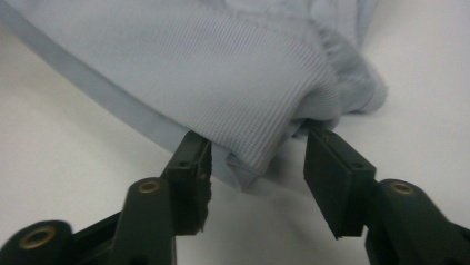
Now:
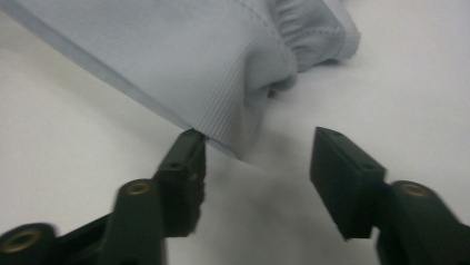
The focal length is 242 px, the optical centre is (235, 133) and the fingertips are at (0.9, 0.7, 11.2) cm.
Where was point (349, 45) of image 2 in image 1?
[378, 96]
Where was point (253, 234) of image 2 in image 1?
out of view
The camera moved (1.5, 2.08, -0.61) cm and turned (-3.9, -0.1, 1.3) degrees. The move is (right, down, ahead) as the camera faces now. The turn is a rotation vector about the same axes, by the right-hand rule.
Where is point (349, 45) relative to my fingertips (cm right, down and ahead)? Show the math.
Same point in image 1: (378, 96)
Lens distortion: small
Corrected for the turn = (378, 96) rotated by (3.9, 0.1, -1.3) degrees = (379, 76)
Disparity in y = 76 − 45 = 31 px
Pixels from centre = 76 − 133 = -57 px
Depth = (focal length × move down − pixels from centre × move ahead) ÷ disparity = (242 × 2.08 − (-57) × (-0.61)) ÷ 31 = (503.36 − 34.77) ÷ 31 = 468.59 ÷ 31 = 15.1 cm
Right of the camera = (x − centre x) × depth ÷ focal length = (349 − 235) × 15.1 ÷ 242 = 7.1 cm
Down from the camera = (y − centre y) × depth ÷ focal length = (45 − 133) × 15.1 ÷ 242 = -5.5 cm
Offset = (right, down, depth) − fingertips = (7.1, -5.5, 15.1) − (0.9, 0.7, 11.2) = (6.2, -6.2, 3.9) cm
Between the fingers? no
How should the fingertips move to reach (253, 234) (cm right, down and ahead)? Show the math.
Same point in image 1: out of view, so can't triangulate
Estimated depth ≈ 12.8 cm
Right of the camera = (x − centre x) × depth ÷ focal length = (253 − 235) × 12.8 ÷ 242 = 1.0 cm
Down from the camera = (y − centre y) × depth ÷ focal length = (234 − 133) × 12.8 ÷ 242 = 5.3 cm
Offset = (right, down, depth) − fingertips = (1.0, 5.3, 12.8) − (0.9, 0.7, 11.2) = (0.1, 4.6, 1.6) cm
Between the fingers? no
